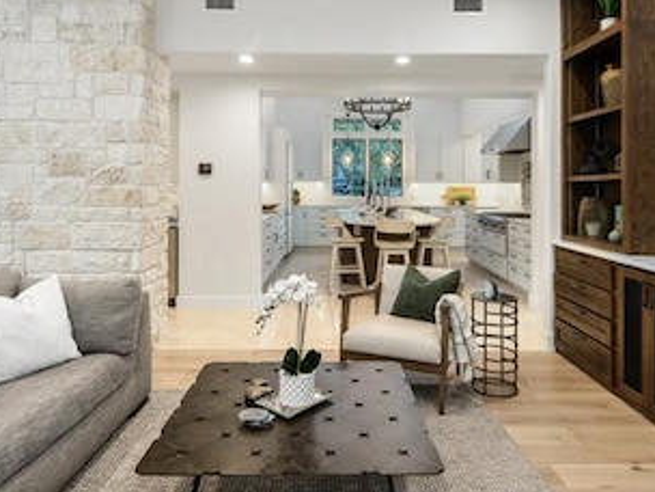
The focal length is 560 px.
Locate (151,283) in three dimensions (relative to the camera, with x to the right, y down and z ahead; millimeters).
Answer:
(-1399, 280, 4378)

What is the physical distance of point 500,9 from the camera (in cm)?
434

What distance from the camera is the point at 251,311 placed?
18.9 ft

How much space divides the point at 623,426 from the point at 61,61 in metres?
4.33

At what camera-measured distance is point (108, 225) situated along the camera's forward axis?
411 cm

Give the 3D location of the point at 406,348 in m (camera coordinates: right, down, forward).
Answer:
(0.44, 0.57, 3.33)

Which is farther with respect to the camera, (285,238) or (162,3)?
(285,238)

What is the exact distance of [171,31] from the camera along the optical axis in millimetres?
4236

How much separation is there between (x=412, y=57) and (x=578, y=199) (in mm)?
1720

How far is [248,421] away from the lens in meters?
2.18

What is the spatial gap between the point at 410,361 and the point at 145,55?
114 inches

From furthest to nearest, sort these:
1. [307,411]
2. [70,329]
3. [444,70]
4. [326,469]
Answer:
[444,70]
[70,329]
[307,411]
[326,469]

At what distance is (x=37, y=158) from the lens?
13.2 feet

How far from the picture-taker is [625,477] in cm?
268

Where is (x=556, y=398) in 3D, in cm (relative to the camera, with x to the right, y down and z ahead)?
(138, 90, 358)

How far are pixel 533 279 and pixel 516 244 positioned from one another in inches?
43.3

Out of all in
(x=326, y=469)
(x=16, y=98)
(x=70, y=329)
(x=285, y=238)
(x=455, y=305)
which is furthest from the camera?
(x=285, y=238)

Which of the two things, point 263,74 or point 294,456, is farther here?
point 263,74

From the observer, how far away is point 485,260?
8.48 meters

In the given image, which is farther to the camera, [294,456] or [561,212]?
[561,212]

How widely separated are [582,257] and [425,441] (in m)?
2.39

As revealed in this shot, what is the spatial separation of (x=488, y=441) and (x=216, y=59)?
3720 mm

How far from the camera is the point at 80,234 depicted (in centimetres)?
410
